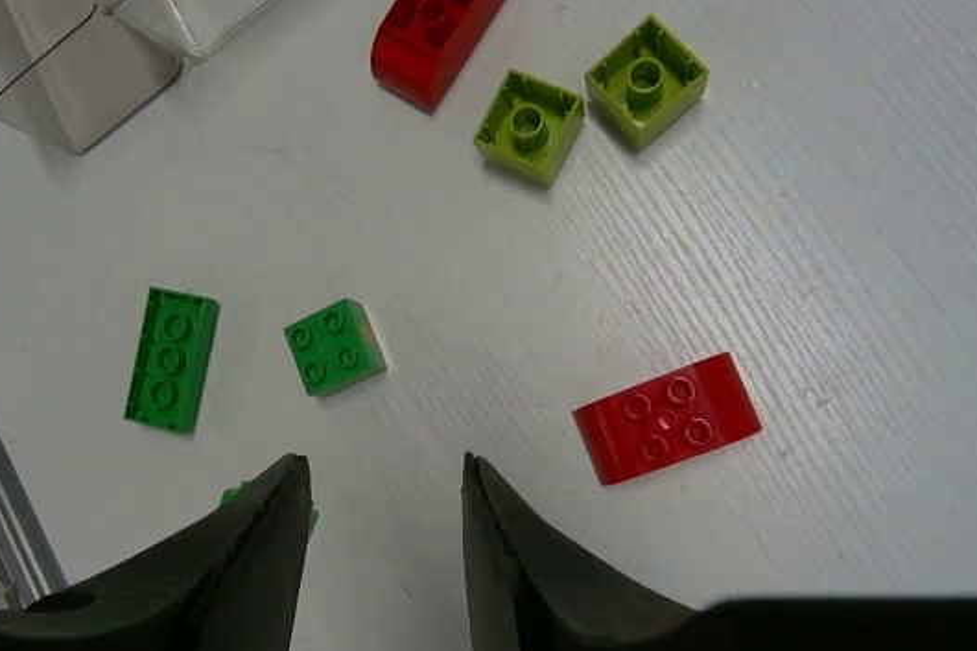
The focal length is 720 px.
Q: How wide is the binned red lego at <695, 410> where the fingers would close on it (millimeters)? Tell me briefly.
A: Maybe 31 mm.
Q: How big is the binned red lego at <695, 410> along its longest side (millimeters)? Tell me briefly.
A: Around 60 mm long.
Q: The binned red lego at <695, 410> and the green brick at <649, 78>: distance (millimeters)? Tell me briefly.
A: Estimated: 127 mm.
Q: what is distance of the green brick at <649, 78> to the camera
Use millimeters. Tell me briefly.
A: Maybe 273 mm.
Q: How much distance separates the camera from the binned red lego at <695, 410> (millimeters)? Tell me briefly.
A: 260 mm.
